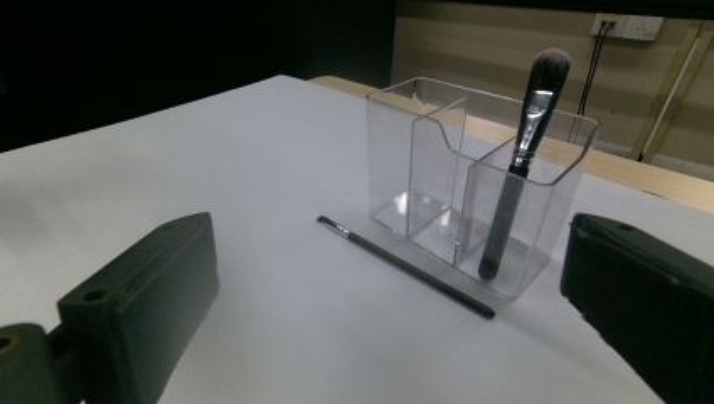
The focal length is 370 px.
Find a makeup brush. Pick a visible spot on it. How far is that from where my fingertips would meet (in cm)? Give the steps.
Where the fingertips would meet: at (385, 222), depth ~ 11.2 cm
Makeup brush: at (551, 63), depth ~ 20.6 cm
Forward = object depth - fingertip depth = 20.6 - 11.2 = 9.4 cm
Right of the fingertips ~ 10.2 cm
Down from the fingertips ~ -8.5 cm
Total distance = sqrt(forward**2 + right**2 + down**2) = sqrt(9.4**2 + 10.2**2 + (-8.5)**2) = 16.3 cm
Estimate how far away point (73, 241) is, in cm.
28.7
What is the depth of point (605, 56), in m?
1.16
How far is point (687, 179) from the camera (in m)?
0.36
